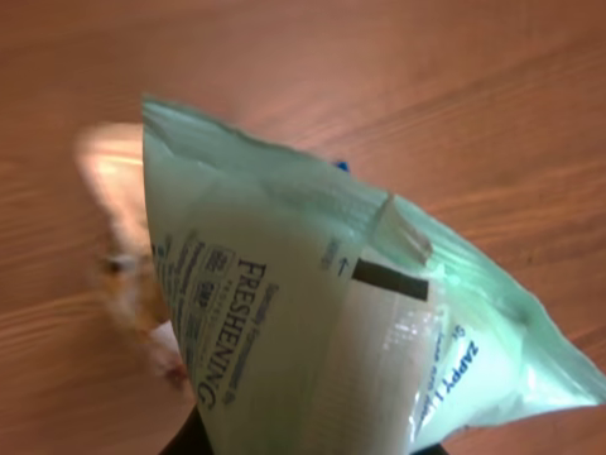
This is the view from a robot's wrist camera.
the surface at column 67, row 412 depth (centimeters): 36.2
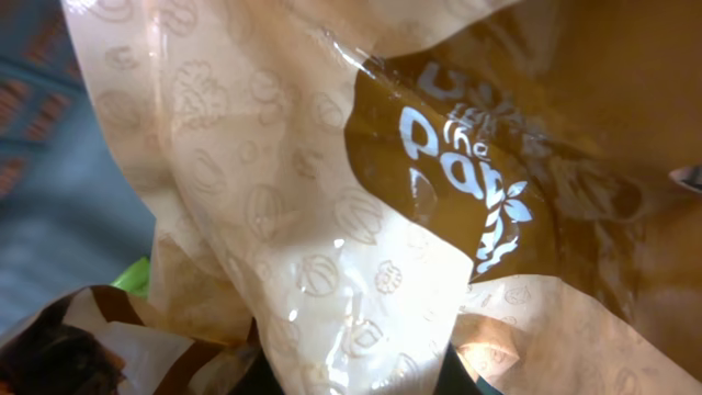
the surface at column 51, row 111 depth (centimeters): 17.0
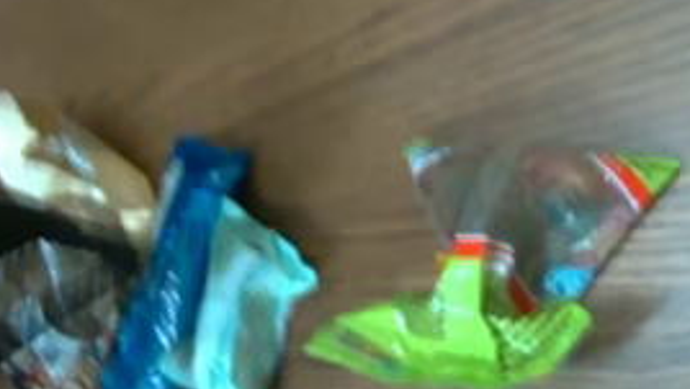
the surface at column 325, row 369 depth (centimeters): 49.4
